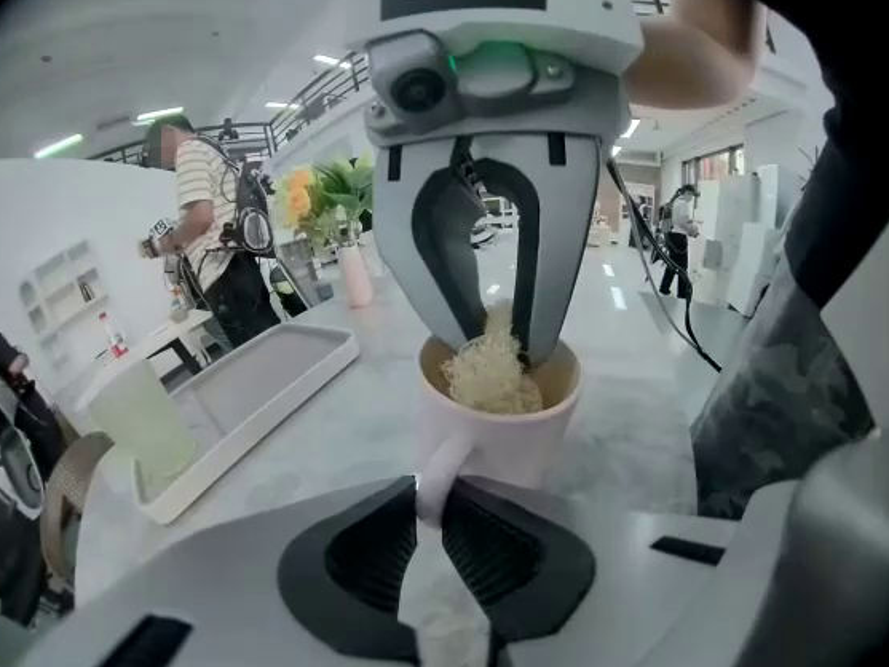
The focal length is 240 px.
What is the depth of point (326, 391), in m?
0.260
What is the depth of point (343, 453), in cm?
18.6
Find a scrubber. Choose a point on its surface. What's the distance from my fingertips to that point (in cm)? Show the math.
Where the fingertips would meet: pixel (440, 470), depth: about 11.0 cm
Scrubber: pixel (489, 374), depth: about 9.1 cm
Forward = object depth - fingertip depth = 9.1 - 11.0 = -1.9 cm
Right of the fingertips: about 1.7 cm
Down from the fingertips: about -4.8 cm
Distance = sqrt(forward^2 + right^2 + down^2) = sqrt((-1.9)^2 + 1.7^2 + (-4.8)^2) = 5.4 cm
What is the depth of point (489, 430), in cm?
8.1
